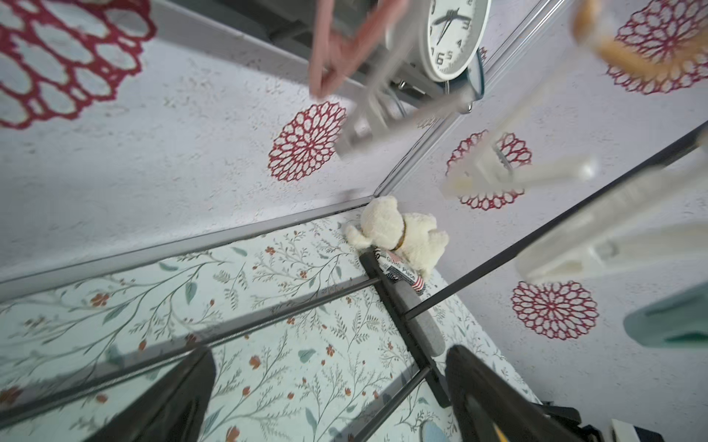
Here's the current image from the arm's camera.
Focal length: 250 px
the surface at [485, 216] range from camera: 73.7 centimetres
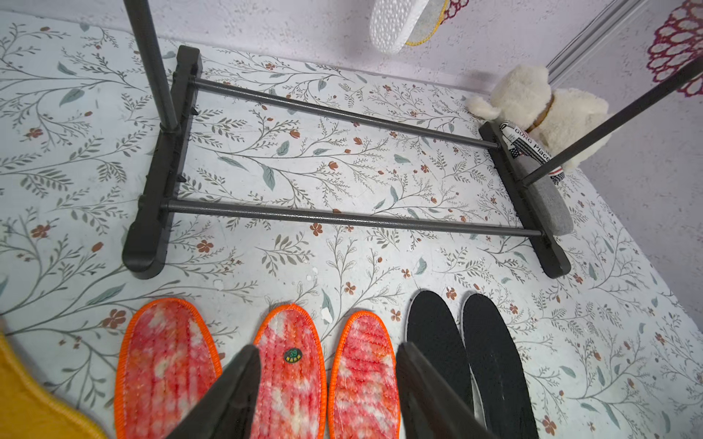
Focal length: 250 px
the surface at [581, 57] range from camera: 62.5 centimetres
